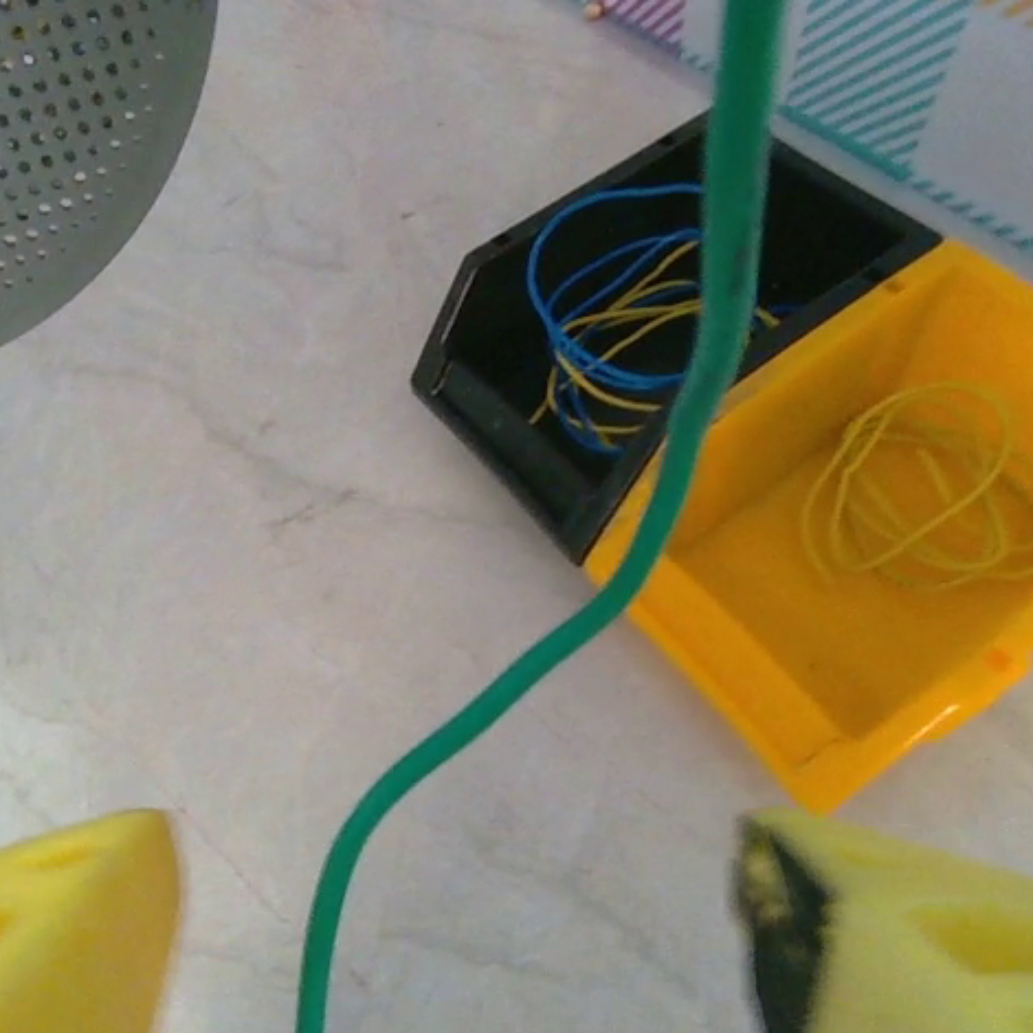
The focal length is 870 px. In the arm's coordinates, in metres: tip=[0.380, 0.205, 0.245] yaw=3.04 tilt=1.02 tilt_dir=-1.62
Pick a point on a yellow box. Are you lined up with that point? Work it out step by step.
Yellow box: at (853, 669)
Going straight down, the gripper lands at: (524, 997)
Gap right in the picture ≈ 0.130 m
Gap up in the picture ≈ 0.108 m
Picture right, in the arm's axes = (cos(yaw), sin(yaw)) = (cos(3.04), sin(3.04)) = (-0.995, 0.101)
Picture up, in the arm's axes = (-sin(yaw), cos(yaw)) = (-0.101, -0.995)
Move = gap right × picture right + gap up × picture up = 0.130 × (-0.995, 0.101) + 0.108 × (-0.101, -0.995) = (-0.140, -0.094) m
New position = tip + move = (0.380, 0.205) + (-0.140, -0.094) = (0.240, 0.111) m
Length of the move = √((-0.140)² + (-0.094)²) = 0.169 m
Lined up (within 0.02 m)? 0.169 ≥ 0.02, so no
